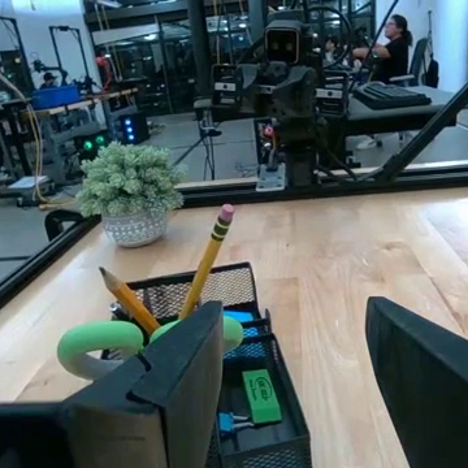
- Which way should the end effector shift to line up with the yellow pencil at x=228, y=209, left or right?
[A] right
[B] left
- B
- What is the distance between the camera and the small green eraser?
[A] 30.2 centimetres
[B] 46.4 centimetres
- A
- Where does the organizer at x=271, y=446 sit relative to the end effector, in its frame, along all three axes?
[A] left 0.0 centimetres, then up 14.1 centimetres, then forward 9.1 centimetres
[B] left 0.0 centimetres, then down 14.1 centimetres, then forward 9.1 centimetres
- B
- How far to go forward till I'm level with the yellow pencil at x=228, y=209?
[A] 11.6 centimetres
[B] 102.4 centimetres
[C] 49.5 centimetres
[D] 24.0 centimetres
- A
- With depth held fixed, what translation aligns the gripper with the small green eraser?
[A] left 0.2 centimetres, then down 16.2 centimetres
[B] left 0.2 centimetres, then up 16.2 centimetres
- A
